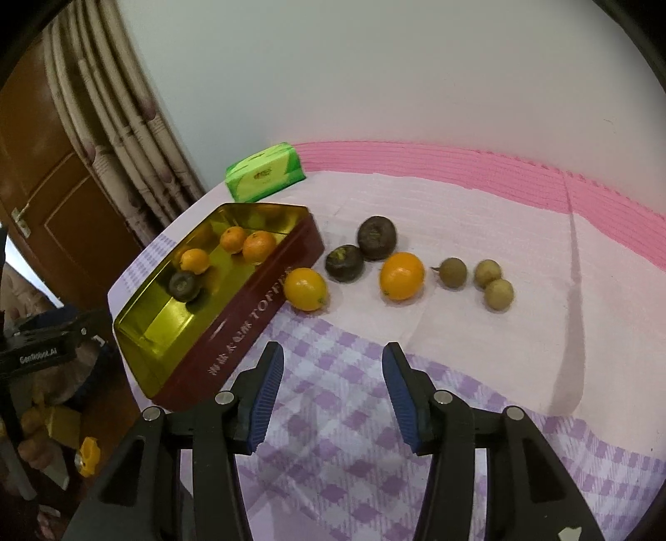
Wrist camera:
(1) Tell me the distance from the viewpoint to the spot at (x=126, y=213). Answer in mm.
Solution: 861
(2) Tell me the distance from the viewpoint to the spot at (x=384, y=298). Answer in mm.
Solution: 213
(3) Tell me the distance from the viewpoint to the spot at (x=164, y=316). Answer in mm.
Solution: 284
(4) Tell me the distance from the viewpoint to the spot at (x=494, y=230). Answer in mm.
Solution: 228
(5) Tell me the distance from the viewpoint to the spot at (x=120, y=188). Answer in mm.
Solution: 802
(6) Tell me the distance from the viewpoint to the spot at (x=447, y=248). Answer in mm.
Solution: 230
